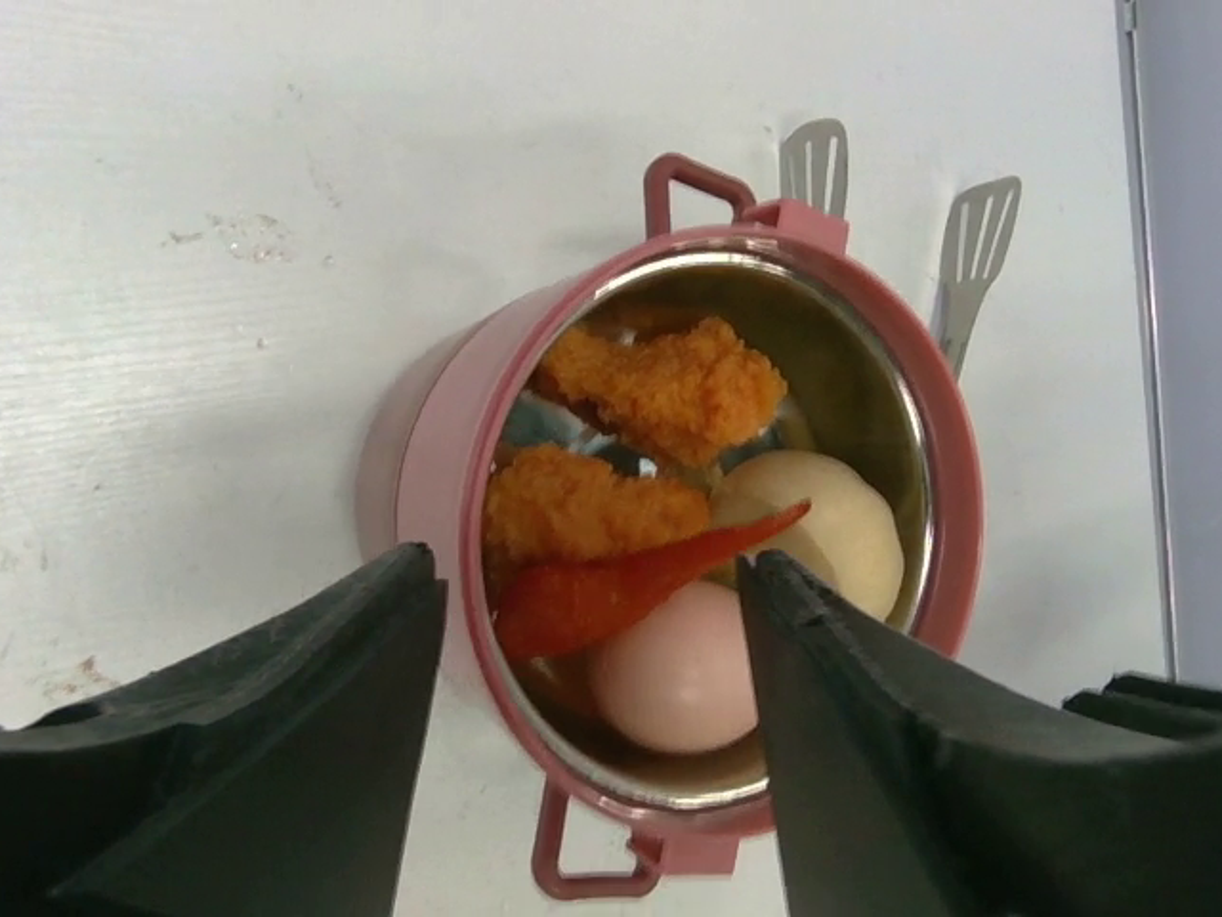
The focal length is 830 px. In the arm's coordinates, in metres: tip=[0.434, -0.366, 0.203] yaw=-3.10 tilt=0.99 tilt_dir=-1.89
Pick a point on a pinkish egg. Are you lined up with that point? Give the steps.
Pinkish egg: at (673, 686)
Going straight down, the gripper lands at: (493, 542)
Offset right in the picture ≈ 0.045 m
Offset up in the picture ≈ -0.037 m
Picture right, in the arm's axes = (cos(yaw), sin(yaw)) = (cos(-3.10), sin(-3.10)) = (-0.999, -0.042)
Picture up, in the arm's axes = (-sin(yaw), cos(yaw)) = (0.042, -0.999)
Move = offset right * picture right + offset up * picture up = 0.045 * (-0.999, -0.042) + (-0.037) * (0.042, -0.999) = (-0.047, 0.035) m
Goal = tip + move = (0.434, -0.366) + (-0.047, 0.035) = (0.387, -0.331) m
Length of the move = sqrt((-0.047)^2 + 0.035^2) = 0.059 m
Lined up (within 0.02 m)? 0.059 >= 0.02, so no
